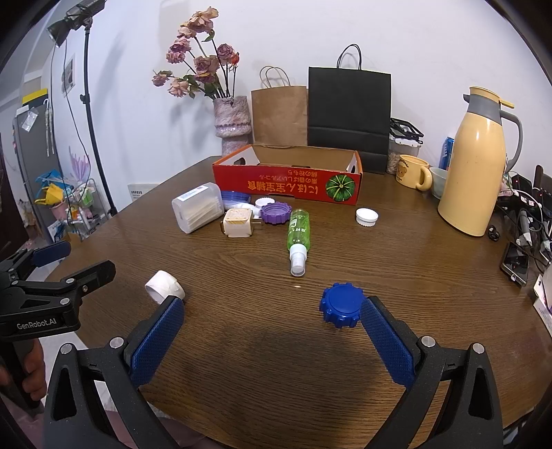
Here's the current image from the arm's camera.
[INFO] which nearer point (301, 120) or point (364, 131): point (364, 131)
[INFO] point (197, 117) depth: 77.4 cm
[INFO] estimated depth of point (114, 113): 86.9 cm
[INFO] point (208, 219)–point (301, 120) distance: 46.9 cm
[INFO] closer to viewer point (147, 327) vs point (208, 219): point (147, 327)
